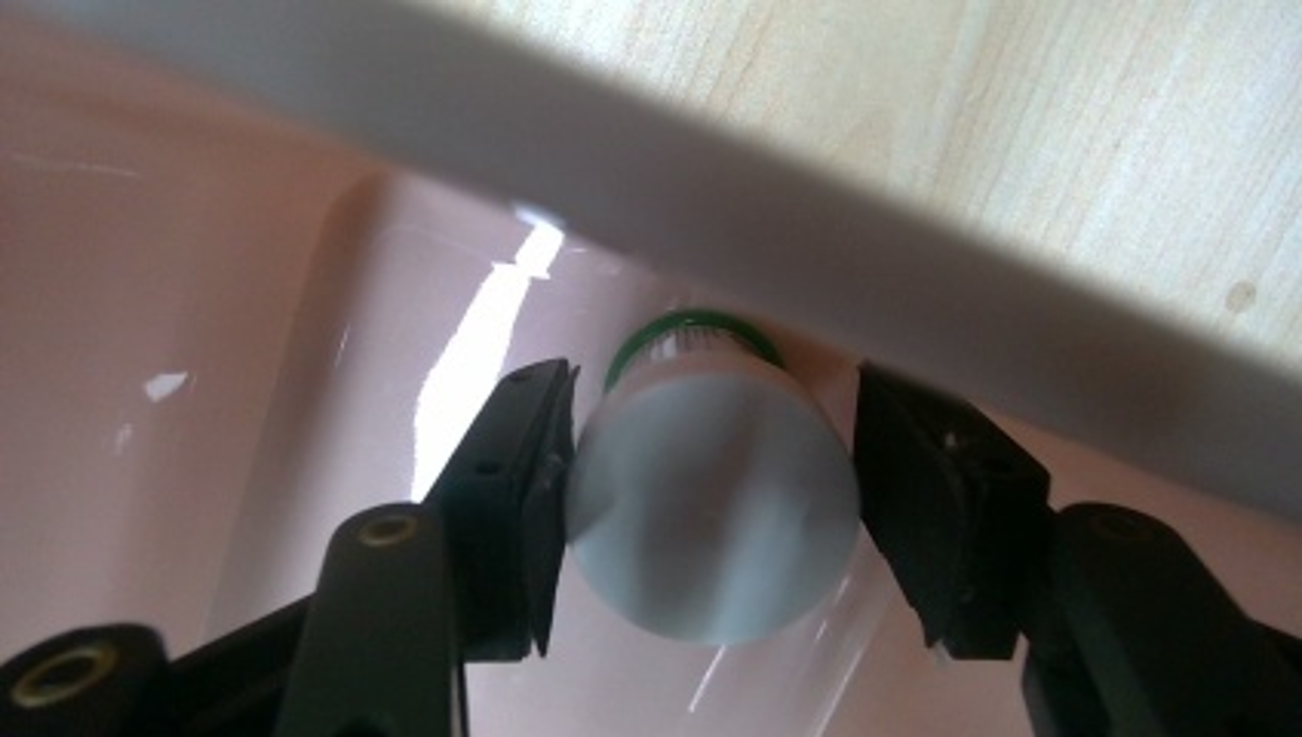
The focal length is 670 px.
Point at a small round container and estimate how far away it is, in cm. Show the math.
Location: (710, 499)
Edge pixels: (585, 572), (813, 404)
Size in pixels = √((813 − 585)² + (572 − 404)²) = 283 px
True size ≈ 3.5 cm
Distance from the camera = focal length × true size / size in pixels = 670 × 3.5 / 283 = 8.3 cm
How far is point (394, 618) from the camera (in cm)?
5.6
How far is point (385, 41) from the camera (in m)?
0.13
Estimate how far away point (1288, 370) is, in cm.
14.5
